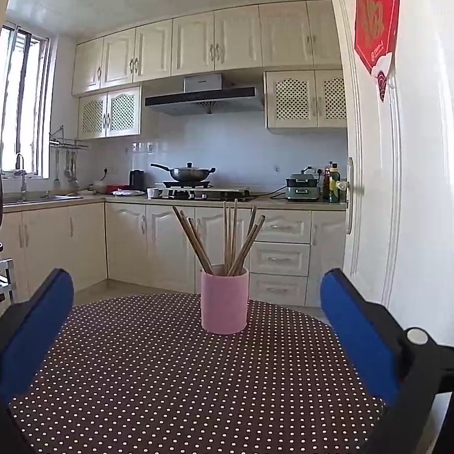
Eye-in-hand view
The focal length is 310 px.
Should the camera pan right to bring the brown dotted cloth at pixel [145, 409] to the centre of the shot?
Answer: no
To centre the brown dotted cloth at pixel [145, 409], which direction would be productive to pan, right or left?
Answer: left
